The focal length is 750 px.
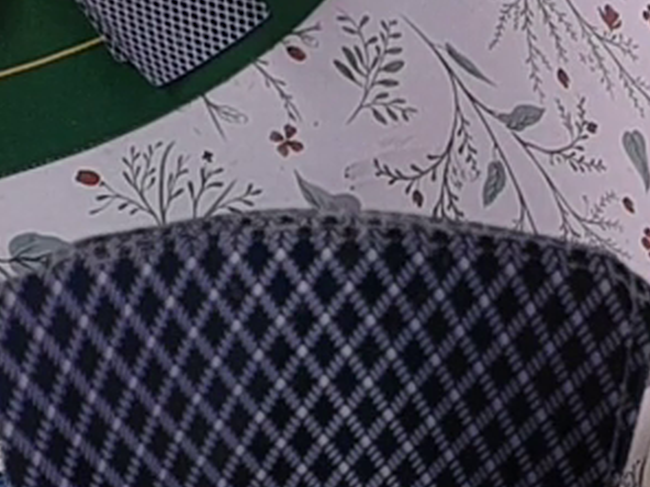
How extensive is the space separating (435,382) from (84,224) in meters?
0.205

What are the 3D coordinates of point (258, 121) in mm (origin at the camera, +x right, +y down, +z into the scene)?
(-25, -46, 277)

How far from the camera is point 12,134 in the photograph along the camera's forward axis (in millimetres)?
237

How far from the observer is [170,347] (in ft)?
0.173

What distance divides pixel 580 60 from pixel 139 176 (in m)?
0.229

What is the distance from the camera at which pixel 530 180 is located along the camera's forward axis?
0.323 m

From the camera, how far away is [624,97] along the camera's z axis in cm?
36.4

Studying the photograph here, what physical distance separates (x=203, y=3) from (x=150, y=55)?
3.4cm

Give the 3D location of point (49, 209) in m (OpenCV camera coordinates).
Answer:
(-0.091, -0.013, 0.238)

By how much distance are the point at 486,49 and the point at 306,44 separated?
9.0 cm

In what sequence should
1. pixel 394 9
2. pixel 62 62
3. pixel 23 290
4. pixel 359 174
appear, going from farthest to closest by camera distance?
pixel 394 9
pixel 359 174
pixel 62 62
pixel 23 290

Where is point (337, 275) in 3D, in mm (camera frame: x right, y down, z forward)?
(1, 2, 54)

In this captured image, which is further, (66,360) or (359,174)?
(359,174)

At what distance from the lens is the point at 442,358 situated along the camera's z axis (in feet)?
0.187

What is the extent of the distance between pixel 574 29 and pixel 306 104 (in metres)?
0.163

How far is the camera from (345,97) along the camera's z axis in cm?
29.4

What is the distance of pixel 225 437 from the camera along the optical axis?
55mm

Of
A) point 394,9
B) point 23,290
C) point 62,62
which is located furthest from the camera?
point 394,9

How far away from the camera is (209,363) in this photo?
54mm

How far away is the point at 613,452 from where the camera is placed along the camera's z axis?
6.0 cm

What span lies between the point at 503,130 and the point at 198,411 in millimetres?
291

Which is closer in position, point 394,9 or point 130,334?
point 130,334

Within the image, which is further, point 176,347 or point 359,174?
point 359,174
